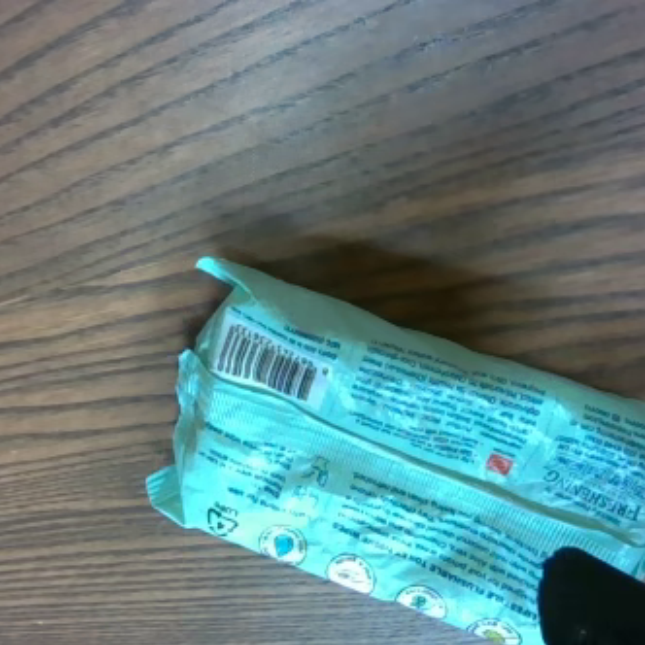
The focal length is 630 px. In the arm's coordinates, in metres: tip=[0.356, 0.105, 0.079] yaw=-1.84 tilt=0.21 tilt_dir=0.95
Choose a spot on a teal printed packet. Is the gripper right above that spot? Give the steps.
Teal printed packet: at (397, 459)
Where the gripper would land: (288, 407)
Error right in the picture ≈ 0.026 m
Error up in the picture ≈ -0.008 m
Picture right, in the arm's axes = (cos(yaw), sin(yaw)) = (cos(-1.84), sin(-1.84)) = (-0.266, -0.964)
Picture up, in the arm's axes = (-sin(yaw), cos(yaw)) = (0.964, -0.266)
Move = error right × picture right + error up × picture up = 0.026 × (-0.266, -0.964) + (-0.008) × (0.964, -0.266) = (-0.015, -0.023) m
Target = tip + move = (0.356, 0.105) + (-0.015, -0.023) = (0.341, 0.082) m
Distance to move = √((-0.015)² + (-0.023)²) = 0.027 m
Lined up (within 0.02 m)? 0.027 ≥ 0.02, so no
